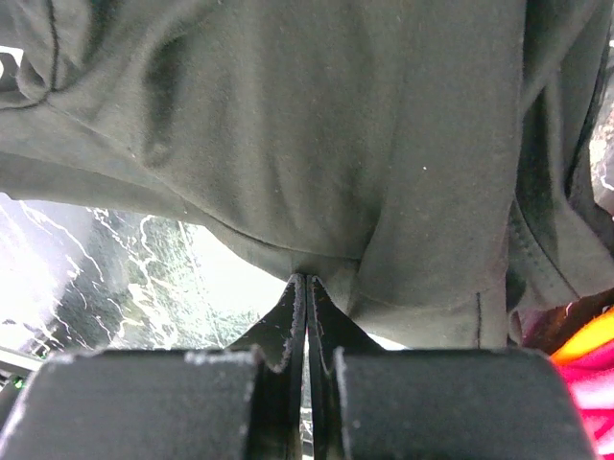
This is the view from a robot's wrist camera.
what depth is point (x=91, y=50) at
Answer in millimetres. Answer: About 120 mm.
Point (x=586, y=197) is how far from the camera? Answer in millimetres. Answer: 118 mm.
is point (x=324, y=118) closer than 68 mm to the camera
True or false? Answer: false
